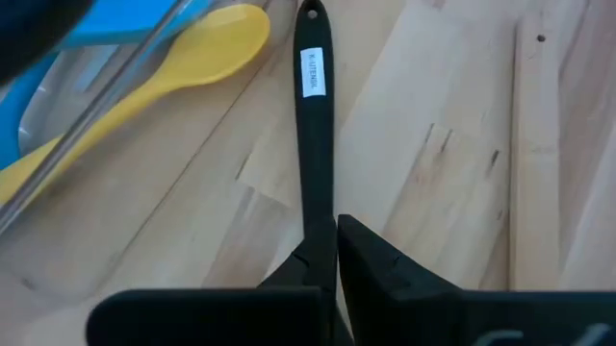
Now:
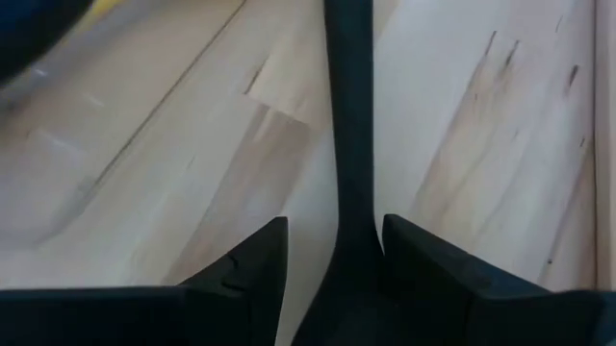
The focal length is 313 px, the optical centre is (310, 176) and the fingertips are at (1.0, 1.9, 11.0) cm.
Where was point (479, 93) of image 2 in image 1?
[420, 176]
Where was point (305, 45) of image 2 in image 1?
[282, 138]
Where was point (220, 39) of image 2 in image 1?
[214, 136]
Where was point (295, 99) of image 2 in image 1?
[274, 183]
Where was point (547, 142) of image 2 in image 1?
[472, 215]
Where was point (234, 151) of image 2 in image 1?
[228, 226]
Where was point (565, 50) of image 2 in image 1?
[489, 136]
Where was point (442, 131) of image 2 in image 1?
[389, 207]
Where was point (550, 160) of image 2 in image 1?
[474, 231]
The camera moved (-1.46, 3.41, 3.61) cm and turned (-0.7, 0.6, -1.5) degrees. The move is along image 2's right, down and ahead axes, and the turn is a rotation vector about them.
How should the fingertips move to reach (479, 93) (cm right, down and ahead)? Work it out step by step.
Match in image 1: (420, 176)
Lens distortion: small
Without the rotation = (420, 176) rotated by (0.7, -0.6, 1.5) degrees = (416, 175)
Parallax in y = 175 − 93 = 82 px
Pixels from centre = 175 − 176 = -1 px
Depth = (focal length × move down − pixels from centre × move ahead) / parallax = (313 × 3.41 − (-1) × 3.61) / 82 = (1067.33 − (-3.61)) / 82 = 1070.94 / 82 = 13.1 cm
Right of the camera = (x − centre x) × depth / focal length = (479 − 310) × 13.1 / 313 = 7.1 cm
Down from the camera = (y − centre y) × depth / focal length = (93 − 176) × 13.1 / 313 = -3.5 cm
Offset = (right, down, depth) − fingertips = (7.1, -3.5, 13.1) − (1.0, 1.9, 11.0) = (6.1, -5.4, 2.1) cm
Between the fingers? no
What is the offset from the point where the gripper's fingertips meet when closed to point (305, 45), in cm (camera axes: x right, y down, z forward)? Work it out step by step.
Match in image 1: (282, 138)
Lens distortion: small
Without the rotation = (282, 138) rotated by (0.7, -0.6, 1.5) degrees = (280, 133)
Parallax in y = 133 − 45 = 88 px
Pixels from centre = 133 − 176 = -43 px
Depth = (focal length × move down − pixels from centre × move ahead) / parallax = (313 × 3.41 − (-43) × 3.61) / 88 = (1067.33 − (-155.23)) / 88 = 1222.56 / 88 = 13.9 cm
Right of the camera = (x − centre x) × depth / focal length = (305 − 310) × 13.9 / 313 = -0.2 cm
Down from the camera = (y − centre y) × depth / focal length = (45 − 176) × 13.9 / 313 = -5.8 cm
Offset = (right, down, depth) − fingertips = (-0.2, -5.8, 13.9) − (1.0, 1.9, 11.0) = (-1.2, -7.7, 2.9) cm
Between the fingers? no
